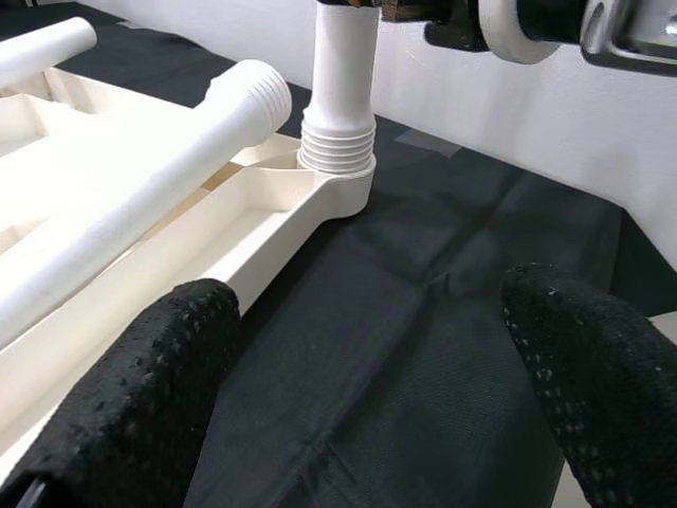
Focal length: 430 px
Q: Less than 6.3 cm from the camera: is that where the spot at (x=223, y=363) is? Reply YES or NO.
A: NO
Q: The spot at (x=113, y=378) or the spot at (x=479, y=397): which one is farther away from the camera?
A: the spot at (x=479, y=397)
Q: Estimate the true distance between the spot at (x=223, y=363) and the spot at (x=289, y=153). (in centimeters)
A: 24.0 cm
Q: What is the distance between the spot at (x=113, y=378) and the spot at (x=472, y=85), measured point to point, in centimeters?
A: 40.5 cm
Q: The spot at (x=289, y=153): less than 20 cm from camera? Reply YES or NO.
A: NO
Q: Camera distance of the spot at (x=434, y=150), in centimeters?
A: 40.8 cm
